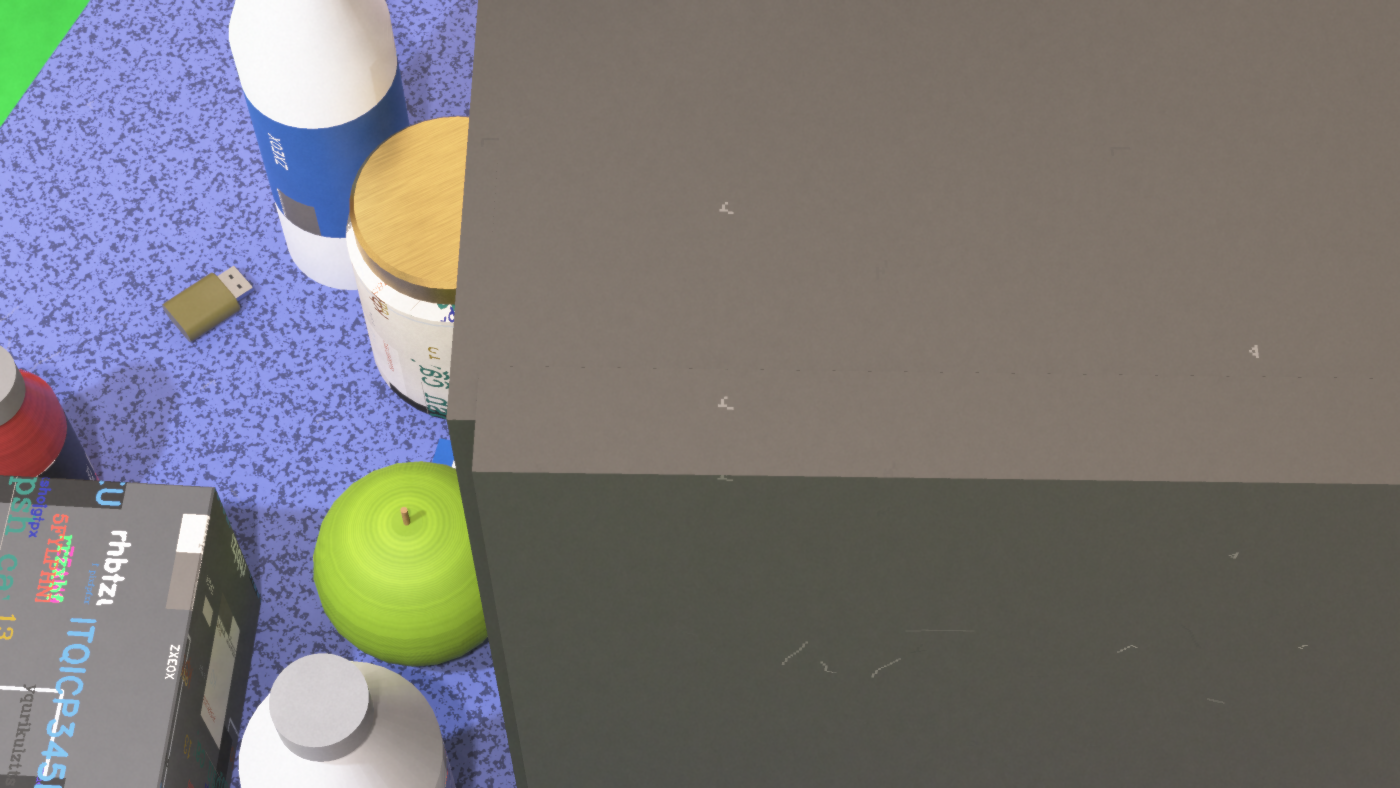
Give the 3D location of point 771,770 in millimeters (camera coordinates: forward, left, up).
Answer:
(343, -11, -60)

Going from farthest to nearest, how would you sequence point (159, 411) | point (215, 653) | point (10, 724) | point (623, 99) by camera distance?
point (159, 411) → point (215, 653) → point (10, 724) → point (623, 99)

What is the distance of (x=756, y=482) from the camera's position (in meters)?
0.255

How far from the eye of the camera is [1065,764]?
1.115ft

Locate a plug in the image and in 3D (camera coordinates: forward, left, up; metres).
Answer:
[207,302], at (0.900, 0.204, 0.038)

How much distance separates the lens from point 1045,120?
11.00 inches

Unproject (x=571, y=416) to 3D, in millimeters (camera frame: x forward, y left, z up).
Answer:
(257, 15, -3)

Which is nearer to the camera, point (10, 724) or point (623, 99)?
point (623, 99)

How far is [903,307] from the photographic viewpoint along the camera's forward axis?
26.5cm

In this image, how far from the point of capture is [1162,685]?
310mm

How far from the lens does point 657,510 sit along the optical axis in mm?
262

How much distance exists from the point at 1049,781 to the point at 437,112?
0.664 metres

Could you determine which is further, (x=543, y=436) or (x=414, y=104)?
(x=414, y=104)

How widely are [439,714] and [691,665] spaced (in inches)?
21.05

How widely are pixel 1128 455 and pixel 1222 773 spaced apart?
0.107 meters

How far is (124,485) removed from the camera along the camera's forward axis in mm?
759

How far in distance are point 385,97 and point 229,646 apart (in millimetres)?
214

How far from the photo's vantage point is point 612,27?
28.6cm
